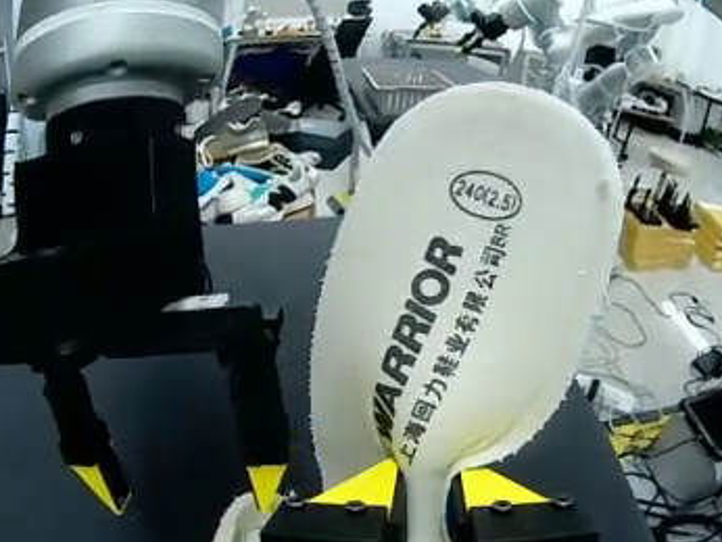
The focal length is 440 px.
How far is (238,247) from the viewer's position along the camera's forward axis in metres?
0.60

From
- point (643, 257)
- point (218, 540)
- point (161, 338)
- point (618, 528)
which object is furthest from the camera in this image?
point (643, 257)

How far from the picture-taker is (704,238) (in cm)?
204.7

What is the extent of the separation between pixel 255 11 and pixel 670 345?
14.561 feet

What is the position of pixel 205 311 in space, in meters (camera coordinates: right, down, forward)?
(-0.061, 0.015, 0.164)

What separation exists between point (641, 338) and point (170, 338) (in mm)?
1862

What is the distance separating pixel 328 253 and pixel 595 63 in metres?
1.72

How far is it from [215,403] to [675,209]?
95.00 inches

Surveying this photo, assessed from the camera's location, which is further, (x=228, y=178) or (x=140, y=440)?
(x=228, y=178)

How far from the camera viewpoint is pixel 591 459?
1.046 ft

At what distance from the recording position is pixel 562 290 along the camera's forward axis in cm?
8.9

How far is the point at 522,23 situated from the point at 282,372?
1267mm

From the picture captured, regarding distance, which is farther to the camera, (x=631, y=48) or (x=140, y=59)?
(x=631, y=48)

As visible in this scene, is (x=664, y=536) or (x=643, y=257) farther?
(x=643, y=257)

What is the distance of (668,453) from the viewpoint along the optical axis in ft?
2.73

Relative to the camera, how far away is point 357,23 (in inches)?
122.22

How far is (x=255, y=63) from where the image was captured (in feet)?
12.40

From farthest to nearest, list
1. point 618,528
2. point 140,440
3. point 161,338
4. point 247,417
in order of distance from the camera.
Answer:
point 140,440
point 618,528
point 247,417
point 161,338

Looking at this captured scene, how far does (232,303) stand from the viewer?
6.67 inches

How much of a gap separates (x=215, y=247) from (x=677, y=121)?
5827mm

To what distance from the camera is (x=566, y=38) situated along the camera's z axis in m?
1.10

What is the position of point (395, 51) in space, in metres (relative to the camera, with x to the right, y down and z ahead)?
(0.268, -2.174, 3.967)

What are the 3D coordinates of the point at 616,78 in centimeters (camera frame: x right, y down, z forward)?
(97.3, -79.6, 141.8)
